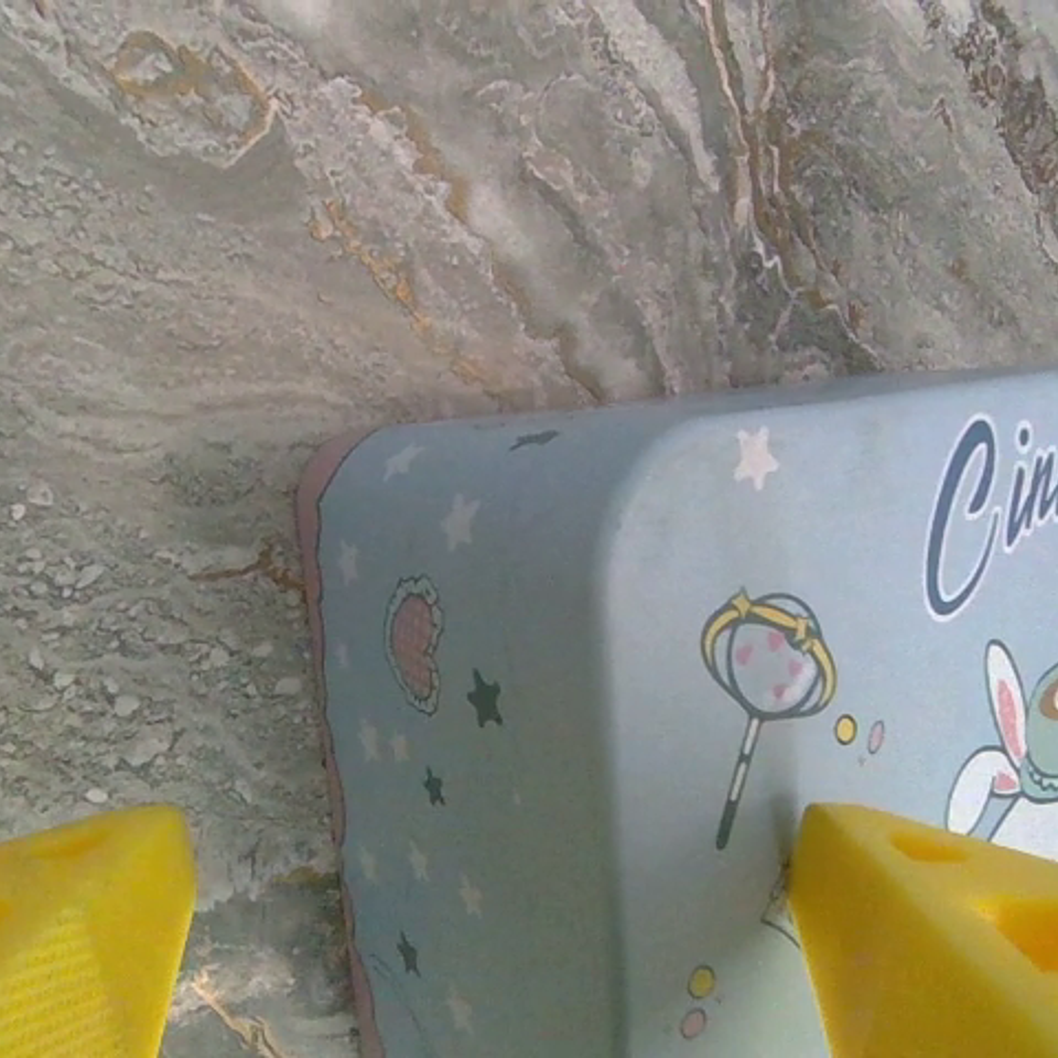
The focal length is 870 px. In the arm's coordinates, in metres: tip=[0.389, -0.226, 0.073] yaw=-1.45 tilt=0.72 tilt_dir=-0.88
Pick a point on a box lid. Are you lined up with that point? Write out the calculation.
Box lid: at (691, 726)
Where the gripper would land, going straight down: (480, 849)
Error right in the image ≈ 0.009 m
Error up in the image ≈ 0.017 m
Image right, in the arm's axes = (cos(yaw), sin(yaw)) = (cos(-1.45), sin(-1.45)) = (0.121, -0.993)
Image up, in the arm's axes = (-sin(yaw), cos(yaw)) = (0.993, 0.121)
Move = error right × image right + error up × image up = 0.009 × (0.121, -0.993) + 0.017 × (0.993, 0.121) = (0.018, -0.007) m
New position = tip + move = (0.389, -0.226) + (0.018, -0.007) = (0.407, -0.233) m
Distance to move = √(0.018² + (-0.007)²) = 0.019 m
Lined up (within 0.02 m)? 0.019 < 0.02, so yes
